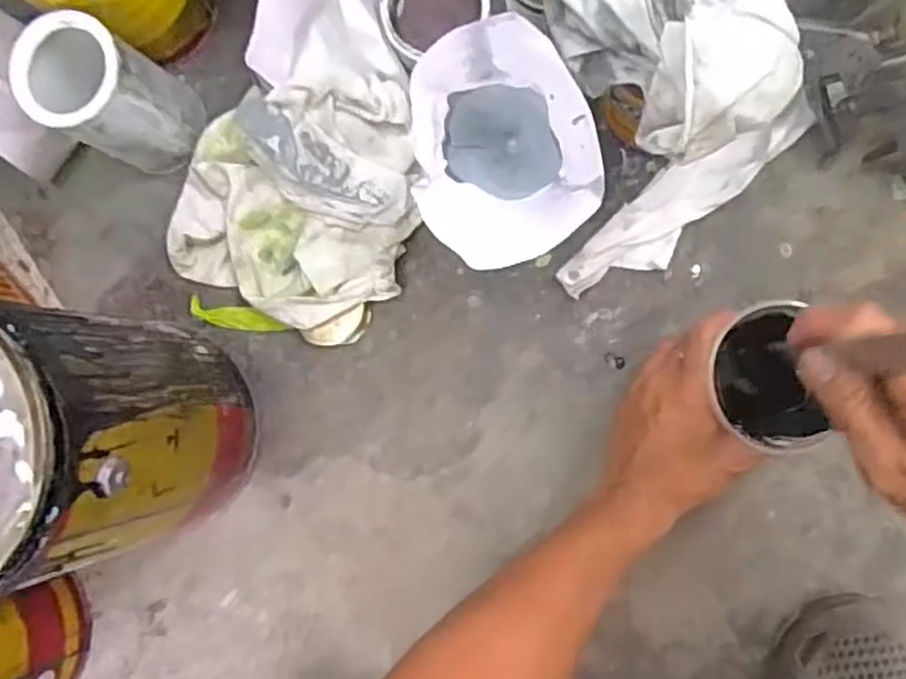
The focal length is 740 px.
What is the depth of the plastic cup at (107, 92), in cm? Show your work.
Edge pixels: (14, 41), (201, 134)
Physical size ≈ 14.6 cm
Size in pixels = sqrt((201 - 14)^2 + (134 - 41)^2) = 209 px
Distance = focal length * physical size / size in pixels = 740 * 14.6 / 209 = 51.7 cm
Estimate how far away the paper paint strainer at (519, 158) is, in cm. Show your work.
Edge pixels: (507, 12), (507, 268)
Physical size ≈ 14.4 cm
Size in pixels = 268 - 12 = 256 px
Distance = focal length * physical size / size in pixels = 740 * 14.4 / 256 = 41.6 cm
